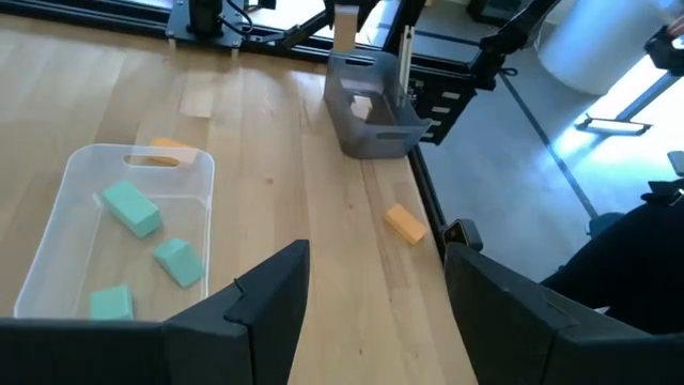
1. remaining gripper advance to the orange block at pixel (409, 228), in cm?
About 36.9 cm, forward only.
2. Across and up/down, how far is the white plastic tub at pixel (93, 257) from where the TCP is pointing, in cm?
It needs 28.7 cm to the left and 13.5 cm down.
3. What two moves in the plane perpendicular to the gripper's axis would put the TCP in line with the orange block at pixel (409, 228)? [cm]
To line the gripper up with the orange block at pixel (409, 228) in its own frame, it should move 8.4 cm to the right and 16.3 cm down.
